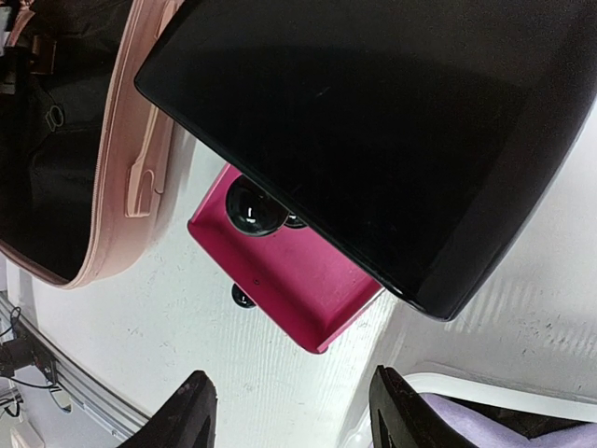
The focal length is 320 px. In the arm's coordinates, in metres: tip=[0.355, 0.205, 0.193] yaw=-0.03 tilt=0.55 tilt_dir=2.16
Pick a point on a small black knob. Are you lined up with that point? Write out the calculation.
Small black knob: at (256, 214)
Where the gripper would land: (366, 279)
Gap right in the image ≈ -0.029 m
Gap up in the image ≈ 0.055 m
Image right, in the arm's axes = (cos(yaw), sin(yaw)) = (cos(-0.03), sin(-0.03)) = (1.000, -0.030)
Image up, in the arm's axes = (-sin(yaw), cos(yaw)) = (0.030, 1.000)
Move = gap right × image right + gap up × image up = -0.029 × (1.000, -0.030) + 0.055 × (0.030, 1.000) = (-0.027, 0.056) m
Target = tip + move = (0.355, 0.205) + (-0.027, 0.056) = (0.328, 0.261) m
Length of the move = √((-0.027)² + 0.056²) = 0.062 m
Lined up (within 0.02 m)? 0.062 ≥ 0.02, so no
